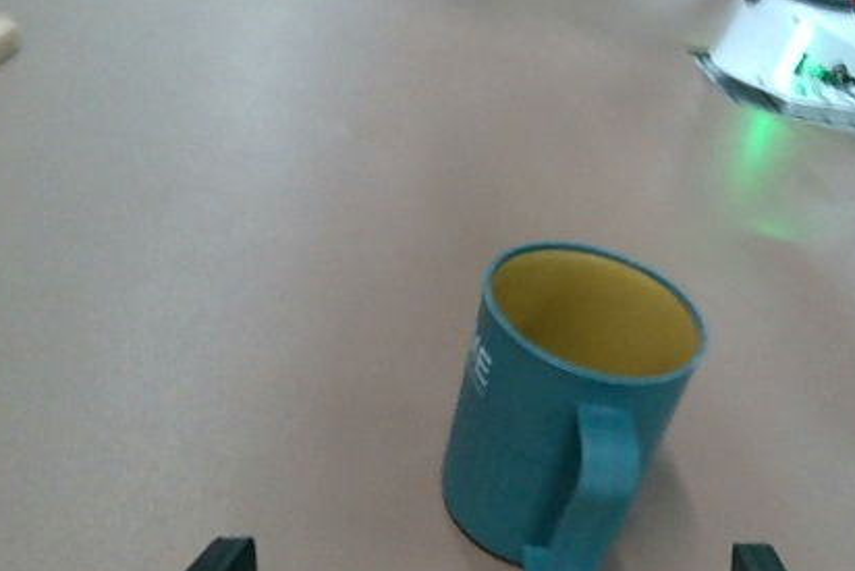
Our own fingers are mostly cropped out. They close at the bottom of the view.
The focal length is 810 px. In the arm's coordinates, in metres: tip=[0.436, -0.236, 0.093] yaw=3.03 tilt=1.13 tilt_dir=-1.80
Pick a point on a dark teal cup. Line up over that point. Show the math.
Dark teal cup: at (590, 437)
Where the gripper would land: below the picture
Error right in the picture: about 0.032 m
Error up in the picture: about 0.074 m
Picture right, in the arm's axes = (cos(yaw), sin(yaw)) = (cos(3.03), sin(3.03)) = (-0.994, 0.111)
Picture up, in the arm's axes = (-sin(yaw), cos(yaw)) = (-0.111, -0.994)
Move = error right * picture right + error up * picture up = 0.032 * (-0.994, 0.111) + 0.074 * (-0.111, -0.994) = (-0.040, -0.070) m
New position = tip + move = (0.436, -0.236) + (-0.040, -0.070) = (0.396, -0.306) m
Length of the move = sqrt((-0.040)^2 + (-0.070)^2) = 0.081 m
Lined up already (within 0.02 m)? 0.081 >= 0.02, so no
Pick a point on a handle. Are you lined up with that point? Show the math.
Handle: at (563, 567)
Where the gripper would land: below the picture
Error right in the picture: about 0.035 m
Error up in the picture: about 0.065 m
Picture right, in the arm's axes = (cos(yaw), sin(yaw)) = (cos(3.03), sin(3.03)) = (-0.994, 0.111)
Picture up, in the arm's axes = (-sin(yaw), cos(yaw)) = (-0.111, -0.994)
Move = error right * picture right + error up * picture up = 0.035 * (-0.994, 0.111) + 0.065 * (-0.111, -0.994) = (-0.042, -0.061) m
New position = tip + move = (0.436, -0.236) + (-0.042, -0.061) = (0.394, -0.297) m
Length of the move = sqrt((-0.042)^2 + (-0.061)^2) = 0.074 m
Lined up (within 0.02 m)? 0.074 >= 0.02, so no
